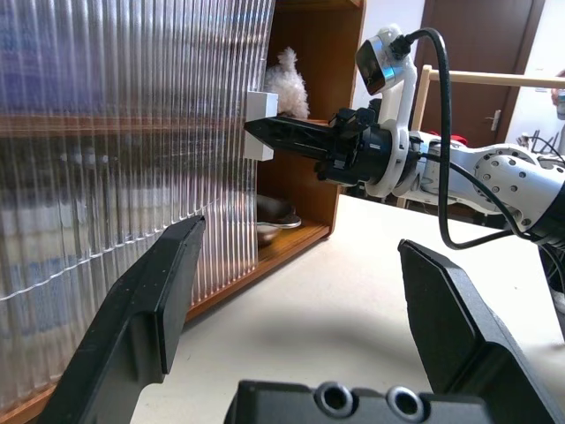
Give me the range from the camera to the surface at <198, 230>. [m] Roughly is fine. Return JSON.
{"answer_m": 0.10}

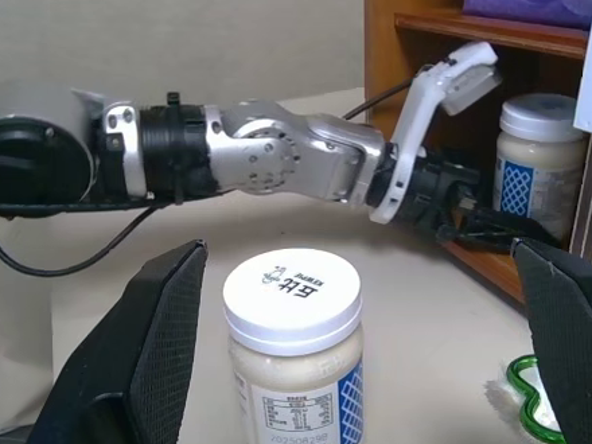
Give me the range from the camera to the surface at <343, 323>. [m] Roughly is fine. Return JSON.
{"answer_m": 0.20}

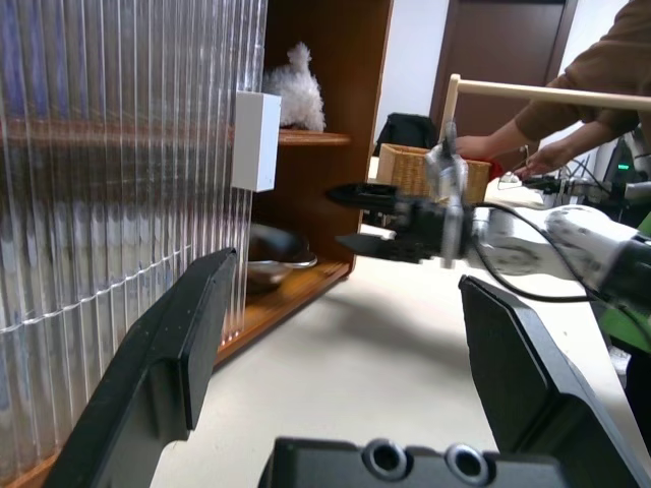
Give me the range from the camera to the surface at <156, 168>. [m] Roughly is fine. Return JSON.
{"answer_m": 0.21}

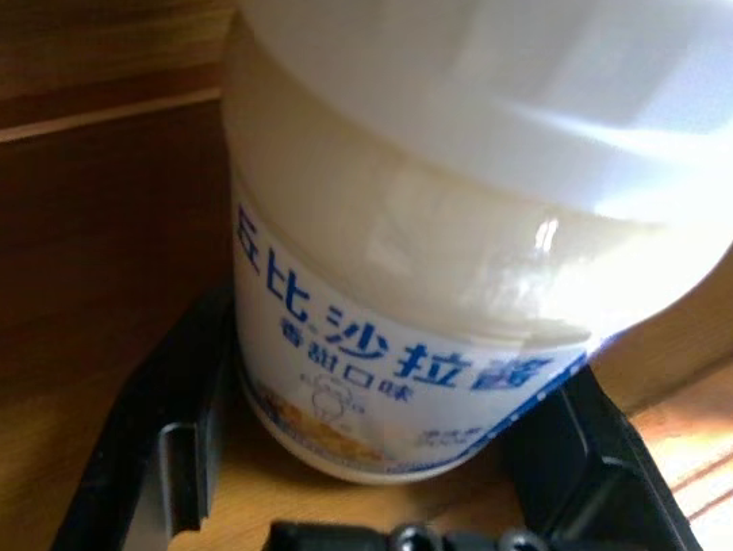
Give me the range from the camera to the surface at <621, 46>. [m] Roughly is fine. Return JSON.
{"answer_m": 0.04}

